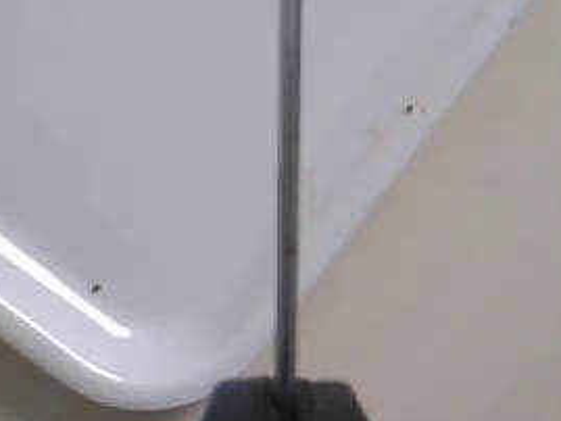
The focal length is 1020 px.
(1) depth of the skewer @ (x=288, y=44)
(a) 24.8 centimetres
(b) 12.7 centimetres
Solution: a
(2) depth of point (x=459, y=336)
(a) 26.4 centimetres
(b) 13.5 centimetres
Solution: a
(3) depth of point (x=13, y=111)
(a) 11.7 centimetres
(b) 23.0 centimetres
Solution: b
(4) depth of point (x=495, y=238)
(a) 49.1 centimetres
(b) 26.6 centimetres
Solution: b
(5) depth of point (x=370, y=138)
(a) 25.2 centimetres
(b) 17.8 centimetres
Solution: a
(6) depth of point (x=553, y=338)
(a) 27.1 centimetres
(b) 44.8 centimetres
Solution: a
